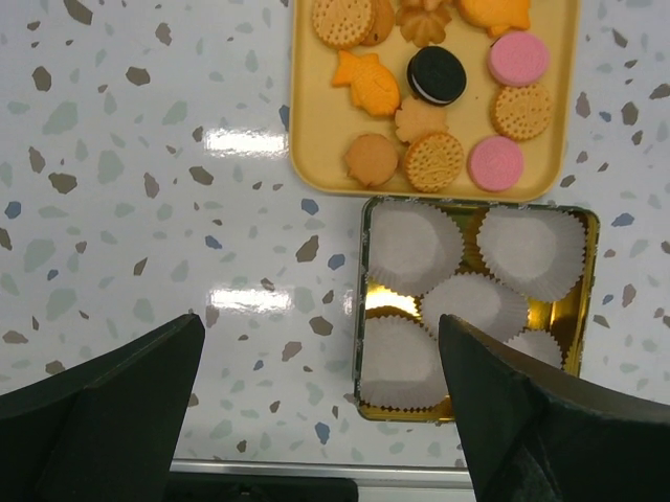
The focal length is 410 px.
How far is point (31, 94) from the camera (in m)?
0.322
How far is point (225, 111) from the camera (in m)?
0.327
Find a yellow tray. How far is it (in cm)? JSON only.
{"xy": [327, 122], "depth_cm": 32.8}
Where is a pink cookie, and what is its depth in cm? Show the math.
Pixel: (519, 56)
Opposite edges: (488, 59), (549, 59)
Size in the image = 549 − 488 = 61 px
Physical size ≈ 4.6 cm
Distance from the camera = focal length × physical size ÷ size in the image = 410 × 4.6 ÷ 61 = 30.9 cm
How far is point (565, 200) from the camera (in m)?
0.344
